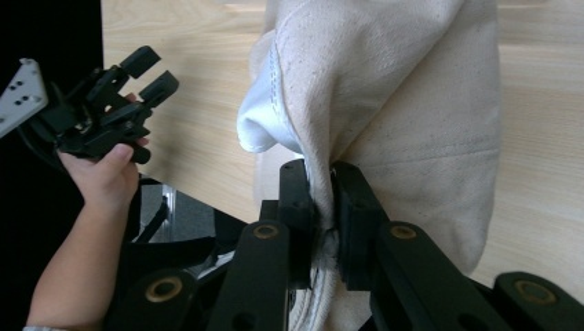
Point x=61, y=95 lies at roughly 288 millimetres from the camera.
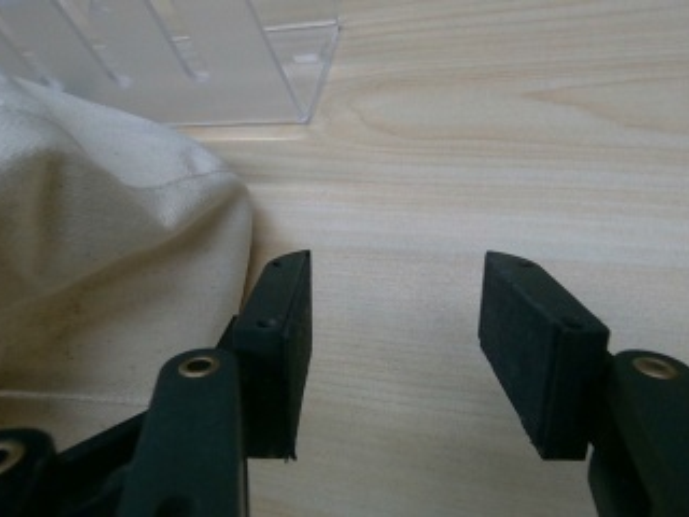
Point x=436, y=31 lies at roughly 202 millimetres from the camera.
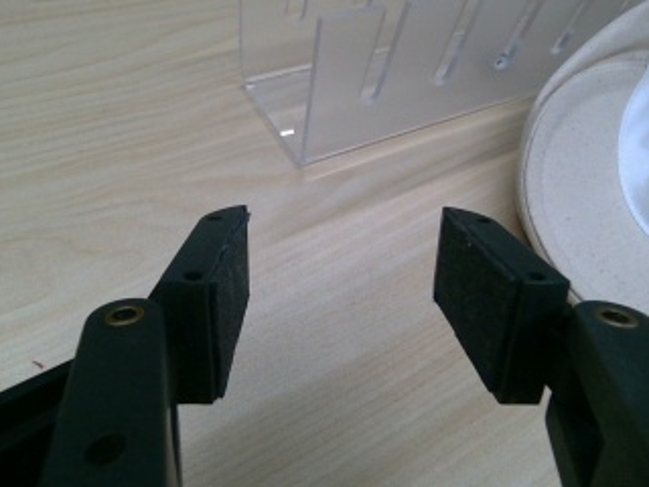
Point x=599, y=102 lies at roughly 200 millimetres from the camera.
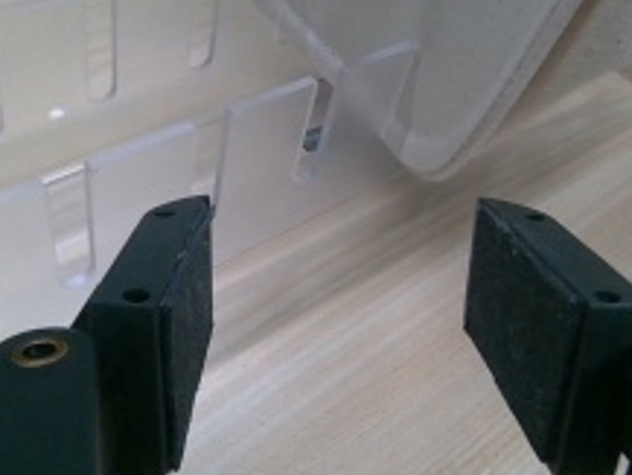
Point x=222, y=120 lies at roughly 162 millimetres from the camera.
